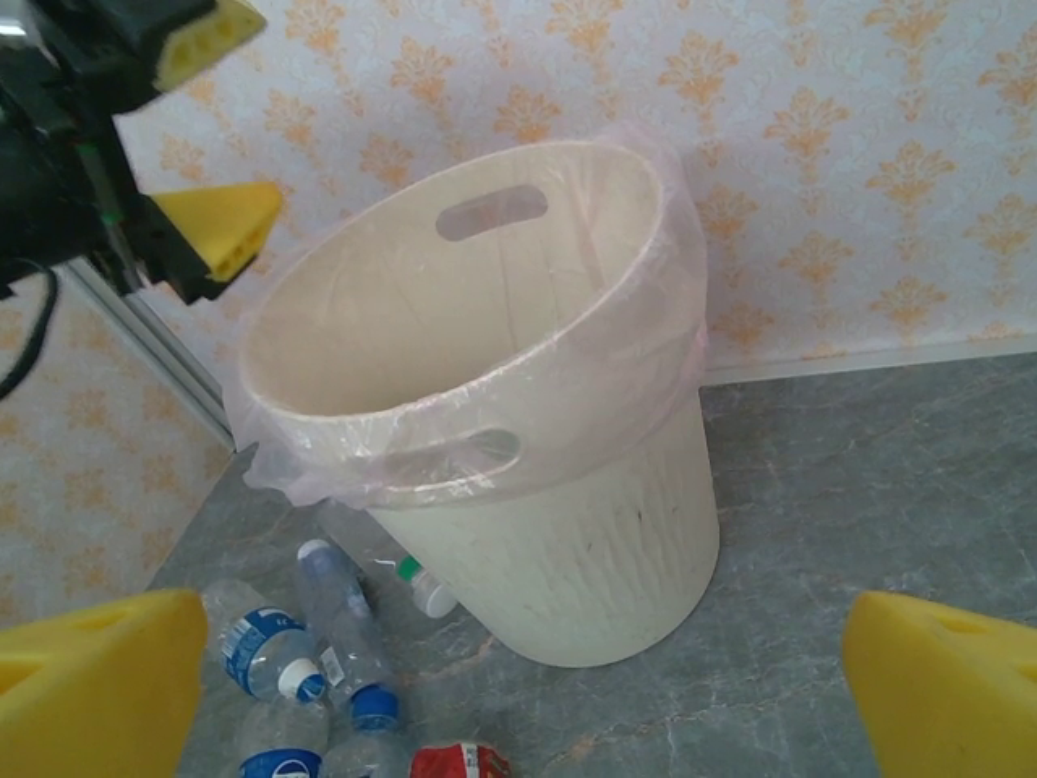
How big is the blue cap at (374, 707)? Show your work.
True size ≈ 3.6 cm
Edge pixels: (350, 707), (399, 707)
Size in pixels = 399 - 350 = 49 px
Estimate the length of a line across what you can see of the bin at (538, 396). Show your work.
True size ≈ 25.7 cm
Edge pixels: (229, 413), (695, 393)
Size in pixels = sqrt((695 - 229)^2 + (413 - 393)^2) = 466 px
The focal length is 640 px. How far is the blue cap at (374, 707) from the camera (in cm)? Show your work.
Depth = focal length * true size / size in pixels = 640 * 3.6 / 49 = 47.0 cm
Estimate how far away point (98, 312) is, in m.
0.772
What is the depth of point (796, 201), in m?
0.531
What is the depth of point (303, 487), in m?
0.328
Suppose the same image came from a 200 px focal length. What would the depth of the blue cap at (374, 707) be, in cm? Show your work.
Depth = focal length * true size / size in pixels = 200 * 3.6 / 49 = 14.7 cm
